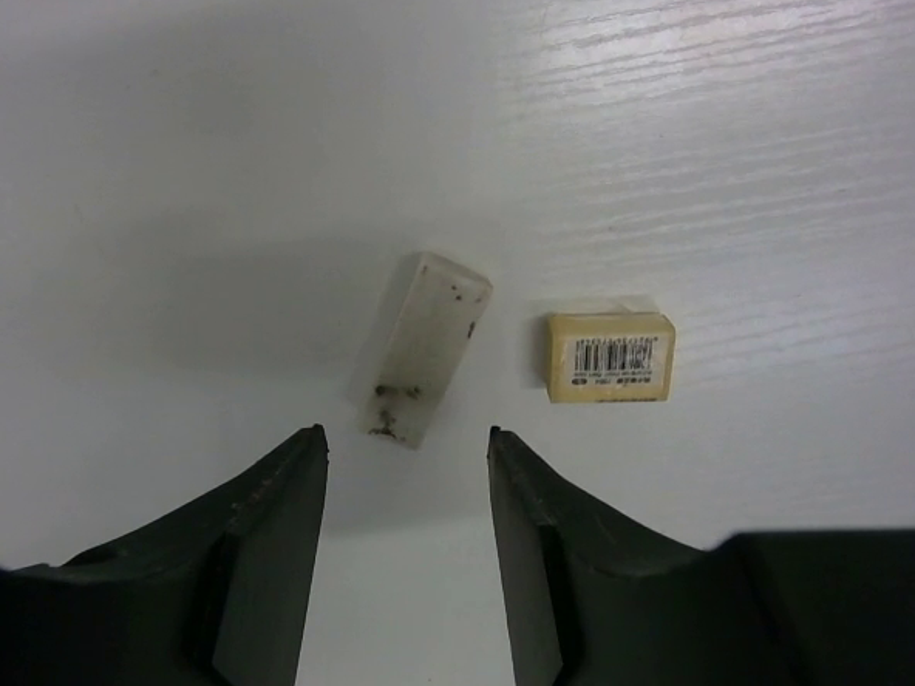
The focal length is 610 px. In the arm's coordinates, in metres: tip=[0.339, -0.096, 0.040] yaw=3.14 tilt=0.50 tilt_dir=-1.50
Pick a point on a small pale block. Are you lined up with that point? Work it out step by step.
Small pale block: pixel (448, 295)
Going straight down, the gripper lands at: (411, 404)
Error right in the picture ≈ 0.010 m
Error up in the picture ≈ 0.032 m
Picture right, in the arm's axes = (cos(yaw), sin(yaw)) = (cos(3.14), sin(3.14)) = (-1.000, 0.002)
Picture up, in the arm's axes = (-sin(yaw), cos(yaw)) = (-0.002, -1.000)
Move = error right × picture right + error up × picture up = 0.010 × (-1.000, 0.002) + 0.032 × (-0.002, -1.000) = (-0.010, -0.032) m
Target = tip + move = (0.339, -0.096) + (-0.010, -0.032) = (0.329, -0.128) m
Length of the move = √((-0.010)² + (-0.032)²) = 0.034 m
Lined up (within 0.02 m)? 0.034 ≥ 0.02, so no
